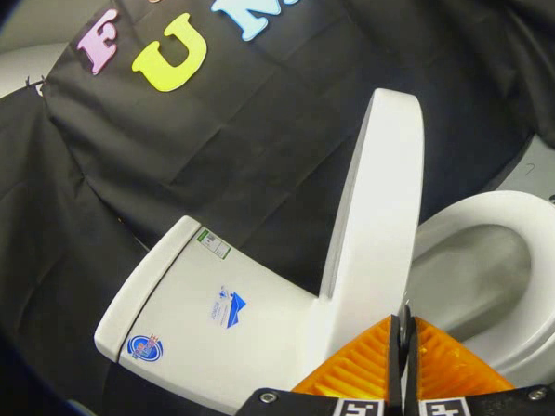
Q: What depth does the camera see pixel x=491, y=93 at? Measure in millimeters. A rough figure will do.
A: It's 977 mm away.
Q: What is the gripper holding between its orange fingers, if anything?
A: Nothing that can be seen
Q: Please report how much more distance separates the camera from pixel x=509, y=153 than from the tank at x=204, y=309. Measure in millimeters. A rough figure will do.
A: Estimated 607 mm.
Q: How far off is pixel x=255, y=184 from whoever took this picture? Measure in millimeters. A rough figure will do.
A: The depth is 1333 mm.
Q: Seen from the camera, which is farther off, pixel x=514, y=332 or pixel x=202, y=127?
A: Pixel x=202, y=127, I'd say.
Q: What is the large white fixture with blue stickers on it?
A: A toilet
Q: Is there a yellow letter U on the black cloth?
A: Yes
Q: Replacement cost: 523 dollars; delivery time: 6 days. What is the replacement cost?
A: 523 dollars
